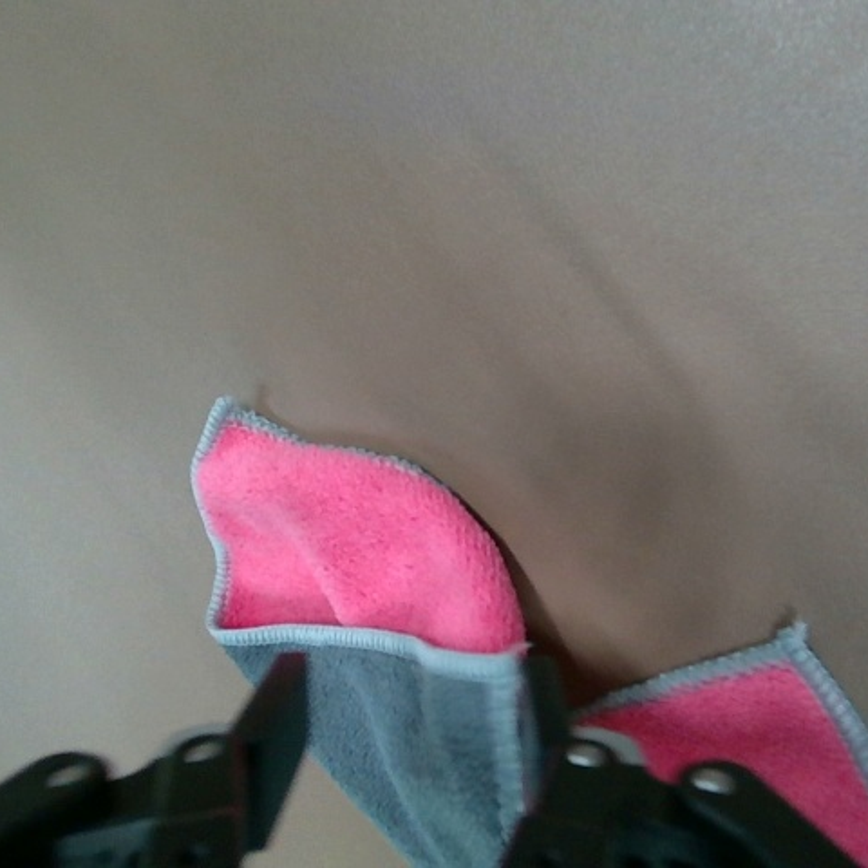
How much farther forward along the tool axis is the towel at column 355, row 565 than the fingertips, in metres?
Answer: 0.041 m.
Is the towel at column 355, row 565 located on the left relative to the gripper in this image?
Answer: Yes.
